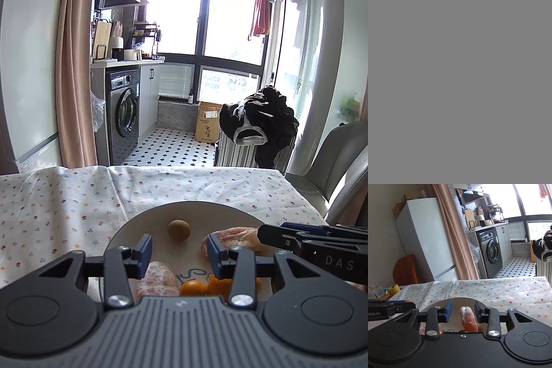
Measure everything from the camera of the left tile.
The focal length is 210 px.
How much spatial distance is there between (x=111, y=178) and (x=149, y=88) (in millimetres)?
2077

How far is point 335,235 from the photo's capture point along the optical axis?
16.1 centimetres

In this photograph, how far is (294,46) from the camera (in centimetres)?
136.0

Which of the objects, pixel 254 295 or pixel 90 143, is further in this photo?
pixel 90 143

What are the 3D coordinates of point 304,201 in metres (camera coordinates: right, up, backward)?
(0.236, -0.033, -0.364)

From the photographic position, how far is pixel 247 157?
3.894 ft

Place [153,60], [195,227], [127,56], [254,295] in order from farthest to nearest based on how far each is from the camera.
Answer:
1. [153,60]
2. [127,56]
3. [195,227]
4. [254,295]

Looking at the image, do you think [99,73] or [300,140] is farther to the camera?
[99,73]

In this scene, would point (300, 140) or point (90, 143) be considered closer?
point (300, 140)

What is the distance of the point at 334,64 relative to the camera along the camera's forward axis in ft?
2.509

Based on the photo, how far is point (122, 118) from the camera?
64.77 inches

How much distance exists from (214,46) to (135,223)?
2615mm

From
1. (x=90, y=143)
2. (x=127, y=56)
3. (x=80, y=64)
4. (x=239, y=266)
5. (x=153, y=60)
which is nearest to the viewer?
(x=239, y=266)

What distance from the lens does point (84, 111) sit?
1034 millimetres

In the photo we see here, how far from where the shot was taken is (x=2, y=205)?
0.862ft

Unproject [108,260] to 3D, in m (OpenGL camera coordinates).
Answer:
(-0.033, -0.034, -0.085)

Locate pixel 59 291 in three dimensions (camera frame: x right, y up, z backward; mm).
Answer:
(-42, -36, -56)

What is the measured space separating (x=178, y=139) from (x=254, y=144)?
145.9 centimetres

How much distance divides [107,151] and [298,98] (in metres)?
1.473

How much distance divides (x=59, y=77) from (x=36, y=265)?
97.9 cm

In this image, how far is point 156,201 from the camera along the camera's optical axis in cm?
32.7

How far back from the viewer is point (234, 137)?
3.549 ft

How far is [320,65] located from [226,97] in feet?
5.791
